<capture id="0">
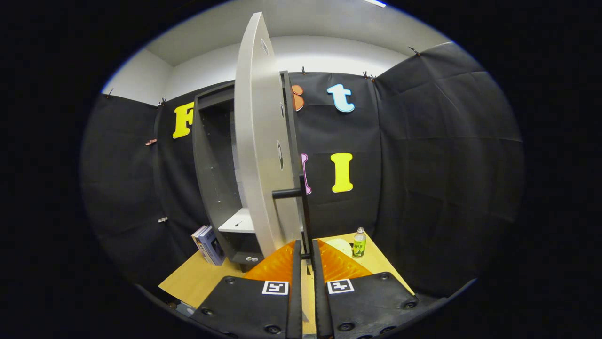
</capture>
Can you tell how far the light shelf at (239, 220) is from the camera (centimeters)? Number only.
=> 58.9
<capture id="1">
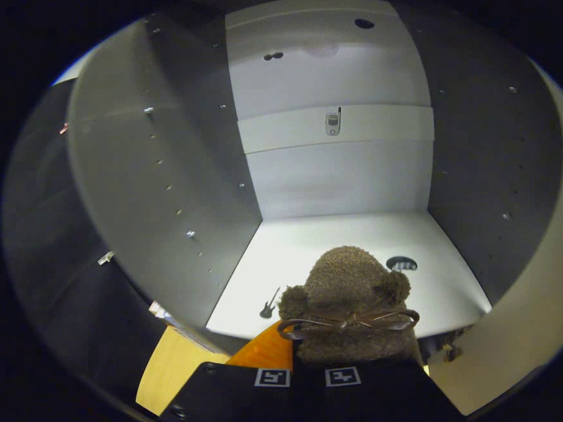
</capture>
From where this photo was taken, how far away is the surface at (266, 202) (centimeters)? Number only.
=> 42.4
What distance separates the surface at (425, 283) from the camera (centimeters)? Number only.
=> 19.6
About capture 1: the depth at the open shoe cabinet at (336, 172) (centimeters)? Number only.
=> 35.7
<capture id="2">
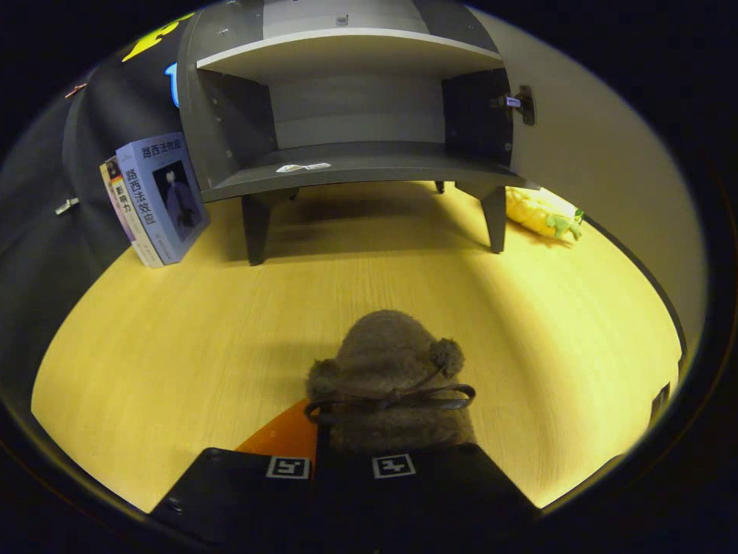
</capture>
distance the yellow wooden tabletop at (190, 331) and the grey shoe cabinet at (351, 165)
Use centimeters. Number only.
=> 27.7
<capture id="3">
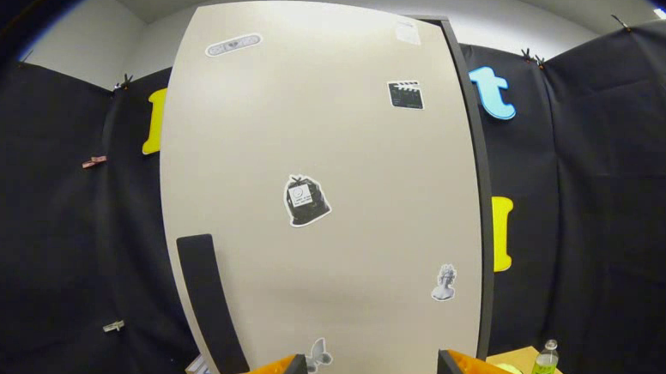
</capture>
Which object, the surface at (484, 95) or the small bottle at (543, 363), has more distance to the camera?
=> surface at (484, 95)
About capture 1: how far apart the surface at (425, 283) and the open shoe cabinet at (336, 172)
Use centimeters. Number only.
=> 25.2
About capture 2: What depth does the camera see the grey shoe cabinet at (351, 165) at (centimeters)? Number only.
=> 24.2
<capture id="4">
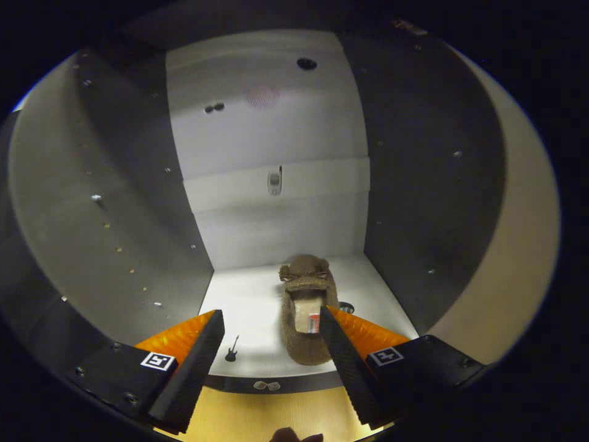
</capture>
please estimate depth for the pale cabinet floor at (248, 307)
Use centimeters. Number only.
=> 30.8
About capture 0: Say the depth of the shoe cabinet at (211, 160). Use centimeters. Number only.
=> 54.0
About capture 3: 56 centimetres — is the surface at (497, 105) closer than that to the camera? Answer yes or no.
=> no
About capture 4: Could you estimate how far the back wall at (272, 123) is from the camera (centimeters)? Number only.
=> 29.8
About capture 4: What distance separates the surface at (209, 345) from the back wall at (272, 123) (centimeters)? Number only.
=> 34.4
